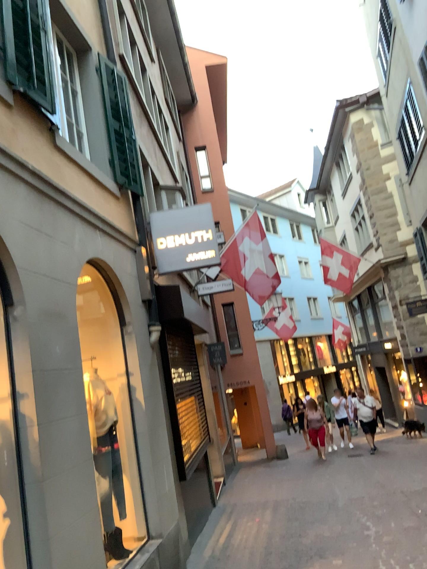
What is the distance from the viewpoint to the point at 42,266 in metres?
3.23

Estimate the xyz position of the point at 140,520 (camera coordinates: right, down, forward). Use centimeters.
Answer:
(-66, 221, 436)

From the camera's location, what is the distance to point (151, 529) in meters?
4.45

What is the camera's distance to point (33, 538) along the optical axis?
8.93 ft

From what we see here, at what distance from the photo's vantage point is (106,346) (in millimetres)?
4750

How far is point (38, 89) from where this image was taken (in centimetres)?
359

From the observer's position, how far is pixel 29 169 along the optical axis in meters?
3.25

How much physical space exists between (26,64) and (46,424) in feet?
8.52

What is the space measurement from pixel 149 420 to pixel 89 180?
8.02 ft

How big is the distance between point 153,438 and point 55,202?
2.56 meters

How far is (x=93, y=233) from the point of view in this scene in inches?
171

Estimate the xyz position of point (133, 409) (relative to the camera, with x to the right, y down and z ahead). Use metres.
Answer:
(-0.79, 1.30, 4.73)

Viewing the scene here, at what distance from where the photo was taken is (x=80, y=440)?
10.8ft

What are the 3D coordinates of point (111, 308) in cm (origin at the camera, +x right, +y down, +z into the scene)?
(-102, 31, 478)

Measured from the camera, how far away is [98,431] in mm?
4309
